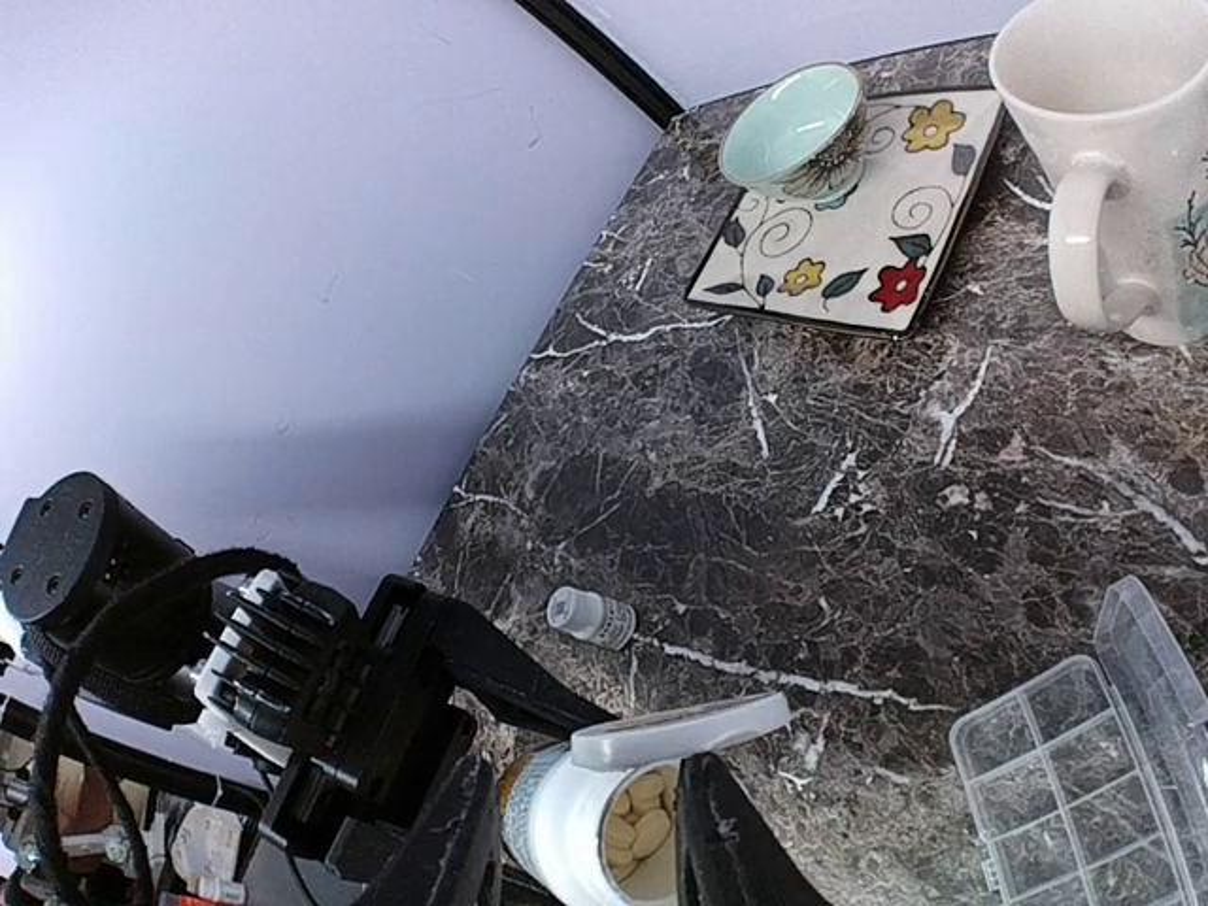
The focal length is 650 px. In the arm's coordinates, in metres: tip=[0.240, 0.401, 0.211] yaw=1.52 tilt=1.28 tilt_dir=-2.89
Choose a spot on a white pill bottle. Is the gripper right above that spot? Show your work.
White pill bottle: at (559, 793)
Spot straight below the gripper: (951, 818)
Offset right in the image ≈ -0.036 m
Offset up in the image ≈ 0.006 m
Image right, in the arm's axes = (cos(yaw), sin(yaw)) = (cos(1.52), sin(1.52)) = (0.051, 0.999)
Image up, in the arm's axes = (-sin(yaw), cos(yaw)) = (-0.999, 0.051)
Move = offset right × image right + offset up × image up = -0.036 × (0.051, 0.999) + 0.006 × (-0.999, 0.051) = (-0.008, -0.036) m
Target = tip + move = (0.240, 0.401) + (-0.008, -0.036) = (0.232, 0.365) m
Length of the move = √((-0.008)² + (-0.036)²) = 0.037 m
Lined up (within 0.02 m)? 0.037 ≥ 0.02, so no
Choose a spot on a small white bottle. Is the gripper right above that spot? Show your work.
Small white bottle: at (593, 618)
Spot straight below the gripper: (951, 818)
Offset right in the image ≈ -0.165 m
Offset up in the image ≈ 0.145 m
Image right, in the arm's axes = (cos(yaw), sin(yaw)) = (cos(1.52), sin(1.52)) = (0.051, 0.999)
Image up, in the arm's axes = (-sin(yaw), cos(yaw)) = (-0.999, 0.051)
Move = offset right × image right + offset up × image up = -0.165 × (0.051, 0.999) + 0.145 × (-0.999, 0.051) = (-0.153, -0.157) m
Target = tip + move = (0.240, 0.401) + (-0.153, -0.157) = (0.087, 0.244) m
Length of the move = √((-0.153)² + (-0.157)²) = 0.219 m
Lined up (within 0.02 m)? 0.219 ≥ 0.02, so no
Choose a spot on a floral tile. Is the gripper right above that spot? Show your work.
Floral tile: at (854, 263)
Spot straight below the gripper: (951, 818)
Offset right in the image ≈ 0.046 m (measured in the arm's xy plane; from this camera angle, the point appears left of the landing spot)
Offset up in the image ≈ 0.311 m
Image right, in the arm's axes = (cos(yaw), sin(yaw)) = (cos(1.52), sin(1.52)) = (0.051, 0.999)
Image up, in the arm's axes = (-sin(yaw), cos(yaw)) = (-0.999, 0.051)
Move = offset right × image right + offset up × image up = 0.046 × (0.051, 0.999) + 0.311 × (-0.999, 0.051) = (-0.308, 0.062) m
Target = tip + move = (0.240, 0.401) + (-0.308, 0.062) = (-0.068, 0.463) m
Length of the move = √((-0.308)² + 0.062²) = 0.314 m
Lined up (within 0.02 m)? 0.314 ≥ 0.02, so no
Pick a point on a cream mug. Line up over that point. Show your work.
Cream mug: at (1080, 74)
Spot straight below the gripper: (951, 818)
Offset right in the image ≈ 0.188 m
Offset up in the image ≈ 0.206 m
Image right, in the arm's axes = (cos(yaw), sin(yaw)) = (cos(1.52), sin(1.52)) = (0.051, 0.999)
Image up, in the arm's axes = (-sin(yaw), cos(yaw)) = (-0.999, 0.051)
Move = offset right × image right + offset up × image up = 0.188 × (0.051, 0.999) + 0.206 × (-0.999, 0.051) = (-0.196, 0.198) m
Target = tip + move = (0.240, 0.401) + (-0.196, 0.198) = (0.044, 0.599) m
Length of the move = √((-0.196)² + 0.198²) = 0.279 m
Already lined up (within 0.02 m)? 0.279 ≥ 0.02, so no
